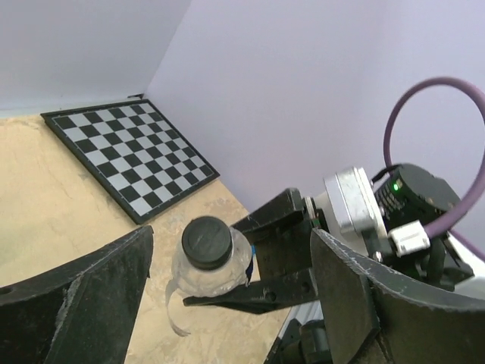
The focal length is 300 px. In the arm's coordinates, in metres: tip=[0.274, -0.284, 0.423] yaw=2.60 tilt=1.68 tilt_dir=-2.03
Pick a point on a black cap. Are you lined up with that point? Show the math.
Black cap: pixel (206, 242)
Where the gripper would land if lowered vertically: (199, 265)
Offset right in the image ≈ 0.000 m
Offset up in the image ≈ 0.013 m
Image right, in the arm's axes = (cos(yaw), sin(yaw)) = (cos(2.60), sin(2.60)) = (-0.857, 0.516)
Image up, in the arm's axes = (-sin(yaw), cos(yaw)) = (-0.516, -0.857)
Move = offset right · image right + offset up · image up = 0.000 · (-0.857, 0.516) + 0.013 · (-0.516, -0.857) = (-0.007, -0.011) m
Goal = tip + move = (0.274, -0.284) + (-0.007, -0.011) = (0.267, -0.295) m
Distance to move = √((-0.007)² + (-0.011)²) = 0.013 m
Lined up (within 0.02 m)? 0.013 < 0.02, so yes
